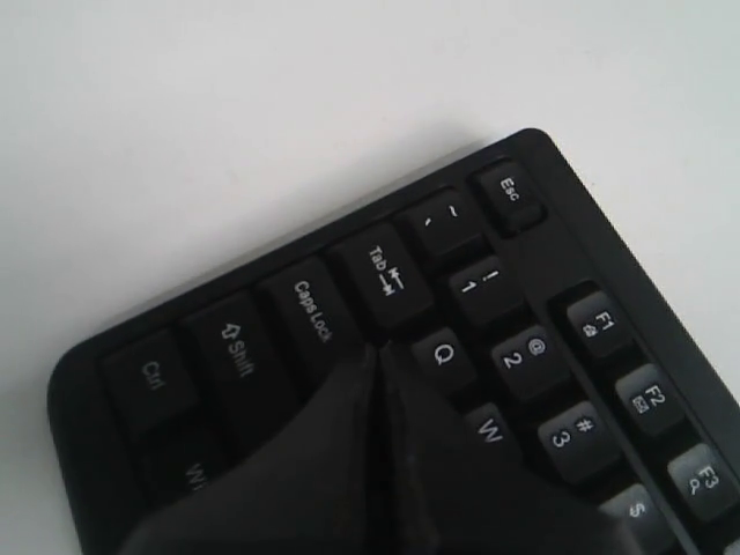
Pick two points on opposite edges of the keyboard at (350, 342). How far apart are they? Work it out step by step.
Actual size ≈ 13.9 cm
Edges: (86, 342), (692, 342)
Size in pixels = 692 - 86 = 606 px
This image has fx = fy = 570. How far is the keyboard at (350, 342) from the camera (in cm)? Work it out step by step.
Depth = focal length · actual size / size in pixels = 570 · 13.9 / 606 = 13.1 cm
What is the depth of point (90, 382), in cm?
12.9
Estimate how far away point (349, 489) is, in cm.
6.2
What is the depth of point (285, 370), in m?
0.127
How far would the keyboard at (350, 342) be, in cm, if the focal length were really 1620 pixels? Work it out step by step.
Depth = focal length · actual size / size in pixels = 1620 · 13.9 / 606 = 37.2 cm
